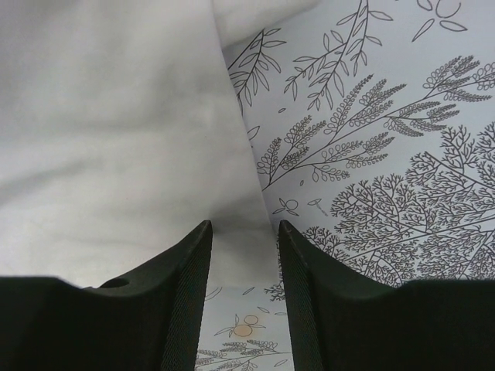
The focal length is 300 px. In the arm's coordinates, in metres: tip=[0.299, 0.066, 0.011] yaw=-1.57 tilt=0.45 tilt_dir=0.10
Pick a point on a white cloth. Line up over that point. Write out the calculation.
White cloth: pixel (126, 150)
Going straight down, the gripper lands at: (245, 224)
Offset right in the picture ≈ -0.054 m
Offset up in the picture ≈ 0.038 m
Picture right, in the arm's axes = (cos(yaw), sin(yaw)) = (cos(-1.57), sin(-1.57)) = (0.001, -1.000)
Picture up, in the arm's axes = (-sin(yaw), cos(yaw)) = (1.000, 0.001)
Move = offset right × picture right + offset up × picture up = -0.054 × (0.001, -1.000) + 0.038 × (1.000, 0.001) = (0.038, 0.054) m
Goal = tip + move = (0.299, 0.066) + (0.038, 0.054) = (0.337, 0.120) m
Distance to move = √(0.038² + 0.054²) = 0.066 m
Already lined up (within 0.02 m)? 0.066 ≥ 0.02, so no
